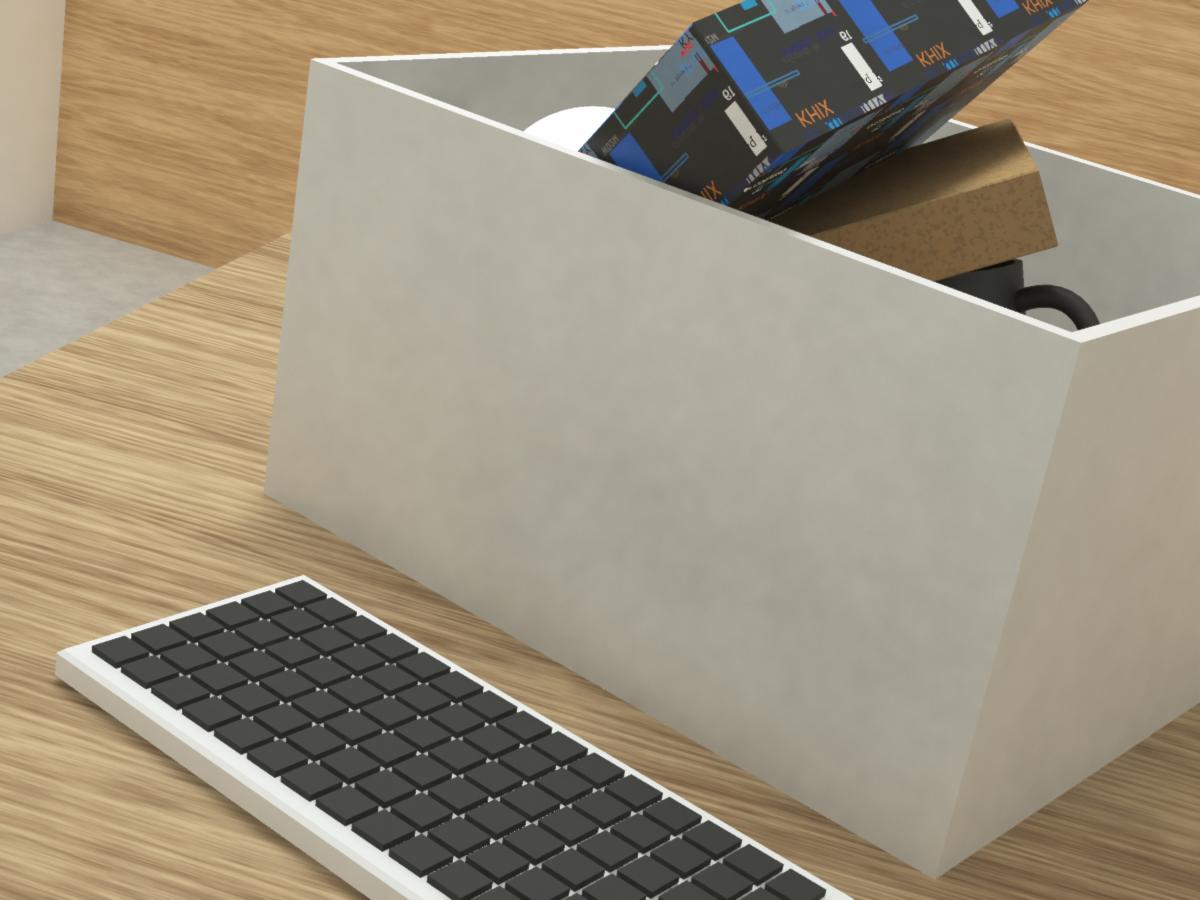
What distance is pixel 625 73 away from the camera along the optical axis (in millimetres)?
1041

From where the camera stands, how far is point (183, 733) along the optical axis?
2.344ft

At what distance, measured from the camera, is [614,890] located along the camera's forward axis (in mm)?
661

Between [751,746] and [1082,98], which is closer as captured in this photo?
[751,746]

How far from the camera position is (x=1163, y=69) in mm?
3294

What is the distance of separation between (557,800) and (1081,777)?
0.250 meters

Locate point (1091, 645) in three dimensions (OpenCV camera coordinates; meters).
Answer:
(0.198, 0.079, 0.769)

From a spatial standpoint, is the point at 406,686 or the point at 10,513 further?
the point at 10,513

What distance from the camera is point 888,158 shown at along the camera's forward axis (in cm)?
92.7

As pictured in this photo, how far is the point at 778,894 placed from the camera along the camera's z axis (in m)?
0.677

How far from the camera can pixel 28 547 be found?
0.862 m

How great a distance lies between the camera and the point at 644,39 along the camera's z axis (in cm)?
362.7

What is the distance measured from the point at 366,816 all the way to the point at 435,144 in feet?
1.003

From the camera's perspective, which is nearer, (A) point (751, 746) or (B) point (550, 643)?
(A) point (751, 746)

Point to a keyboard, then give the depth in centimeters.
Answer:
(408, 761), 71.6 centimeters

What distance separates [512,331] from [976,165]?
0.213 m

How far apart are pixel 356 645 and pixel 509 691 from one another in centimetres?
6.9

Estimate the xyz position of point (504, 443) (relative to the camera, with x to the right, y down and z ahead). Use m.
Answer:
(-0.042, -0.003, 0.841)
